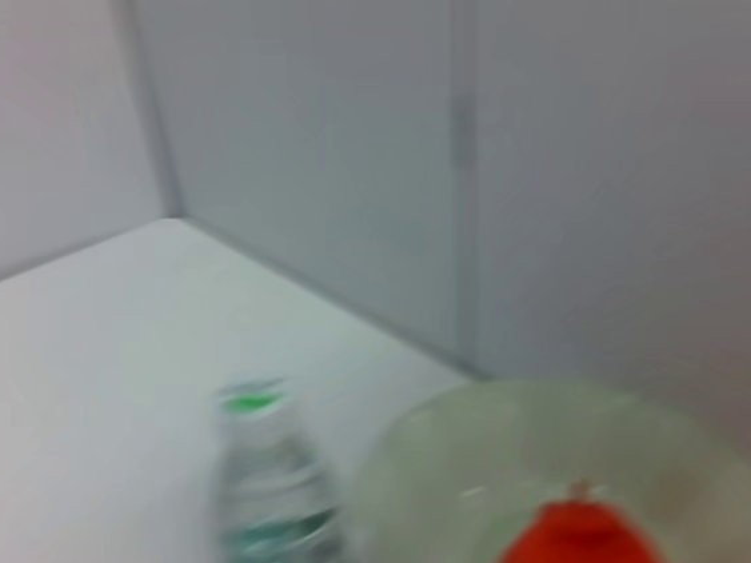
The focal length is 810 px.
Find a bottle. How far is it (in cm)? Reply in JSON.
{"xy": [279, 516], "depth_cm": 33.4}
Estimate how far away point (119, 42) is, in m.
0.760
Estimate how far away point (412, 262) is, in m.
0.588
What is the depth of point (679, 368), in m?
0.453
